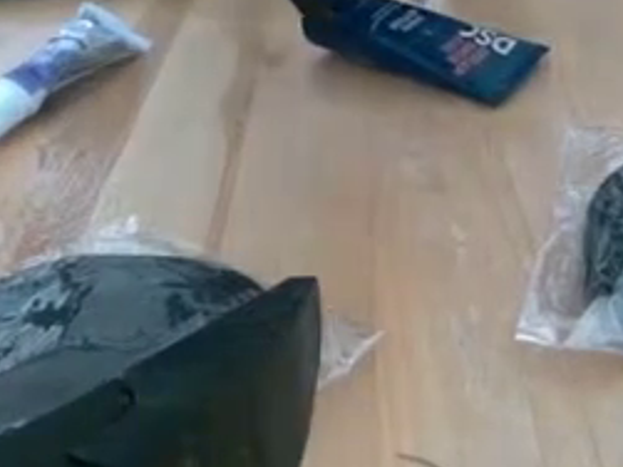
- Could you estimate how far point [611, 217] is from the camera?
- 8.5 in
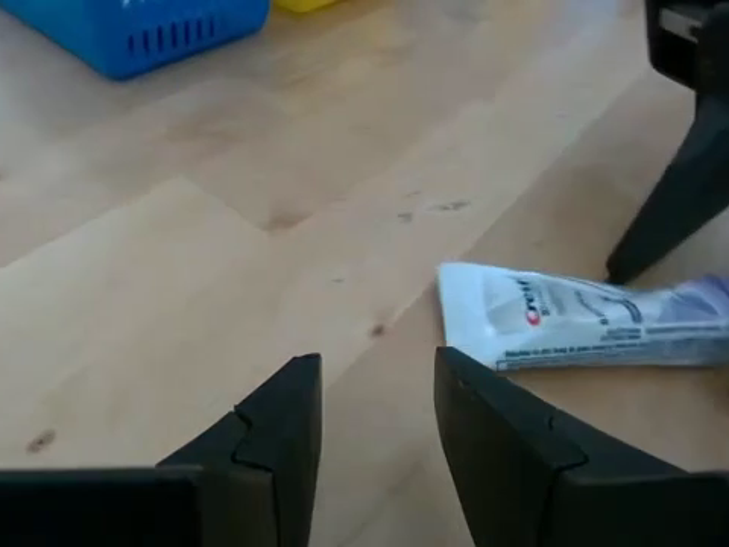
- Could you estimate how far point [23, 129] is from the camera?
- 6.9 in
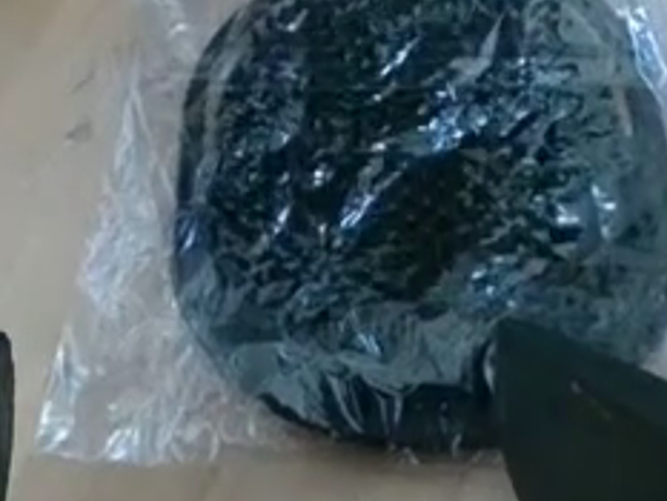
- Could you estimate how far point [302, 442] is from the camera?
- 5.1 in
